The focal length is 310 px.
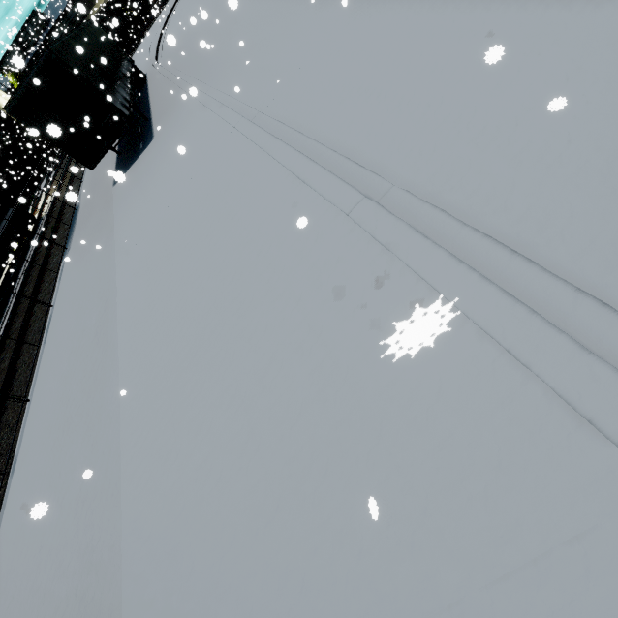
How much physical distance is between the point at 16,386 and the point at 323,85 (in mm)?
12039

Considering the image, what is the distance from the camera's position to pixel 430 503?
232 centimetres

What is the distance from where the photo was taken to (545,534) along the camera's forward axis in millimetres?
1932

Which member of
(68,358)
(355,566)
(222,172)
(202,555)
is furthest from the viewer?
(68,358)

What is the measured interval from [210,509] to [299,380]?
1.74 meters

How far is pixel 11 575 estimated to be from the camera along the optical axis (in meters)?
5.59

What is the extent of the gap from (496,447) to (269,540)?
220 centimetres

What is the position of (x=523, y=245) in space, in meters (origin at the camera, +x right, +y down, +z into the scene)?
(2.06, -0.61, 2.98)

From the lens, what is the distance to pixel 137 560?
3.77m

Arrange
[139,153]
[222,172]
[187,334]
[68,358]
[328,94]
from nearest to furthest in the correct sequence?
[187,334]
[328,94]
[222,172]
[68,358]
[139,153]

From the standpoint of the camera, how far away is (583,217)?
2769 mm

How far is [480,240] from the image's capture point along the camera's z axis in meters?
3.14

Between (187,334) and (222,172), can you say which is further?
(222,172)

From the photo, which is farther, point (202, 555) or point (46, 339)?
point (46, 339)

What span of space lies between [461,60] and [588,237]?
3.51 meters

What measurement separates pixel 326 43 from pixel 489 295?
7.96 metres

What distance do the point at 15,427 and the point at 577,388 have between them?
37.5 ft

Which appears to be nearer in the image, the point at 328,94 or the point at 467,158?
the point at 467,158

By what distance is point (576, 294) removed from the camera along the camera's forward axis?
8.18 feet

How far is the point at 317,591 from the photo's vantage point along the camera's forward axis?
2.53 metres

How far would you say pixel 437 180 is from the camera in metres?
3.87

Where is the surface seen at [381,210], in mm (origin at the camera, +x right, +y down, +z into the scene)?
(881, -1201, 3792)

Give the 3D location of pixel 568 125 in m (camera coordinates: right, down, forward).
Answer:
(2.67, -1.89, 3.19)
